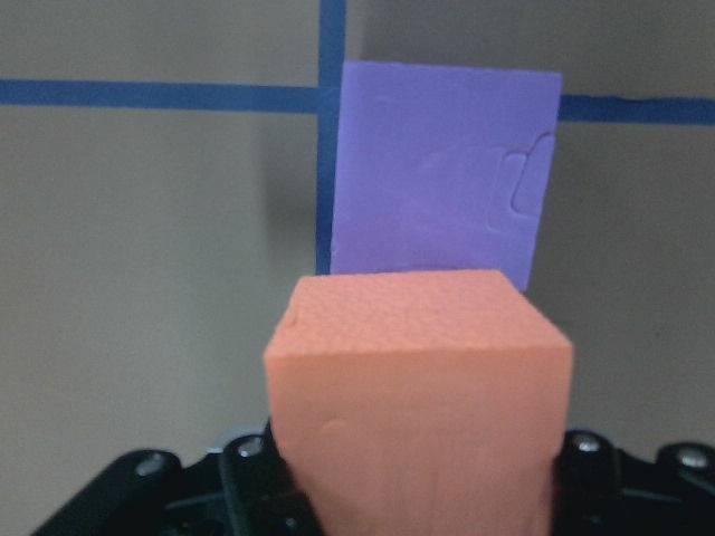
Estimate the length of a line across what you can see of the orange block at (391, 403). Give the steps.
True size ~ 6.1 cm
Edges: (270, 403), (566, 403)
Size in pixels = 566 - 270 = 296 px
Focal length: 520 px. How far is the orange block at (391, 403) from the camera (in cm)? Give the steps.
Distance from the camera = focal length * true size / size in pixels = 520 * 6.1 / 296 = 10.7 cm
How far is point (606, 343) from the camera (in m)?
0.216
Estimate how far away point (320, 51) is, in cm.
19.2
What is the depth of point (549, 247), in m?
0.207
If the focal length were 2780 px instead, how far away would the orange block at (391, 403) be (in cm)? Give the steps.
Distance from the camera = focal length * true size / size in pixels = 2780 * 6.1 / 296 = 57.3 cm
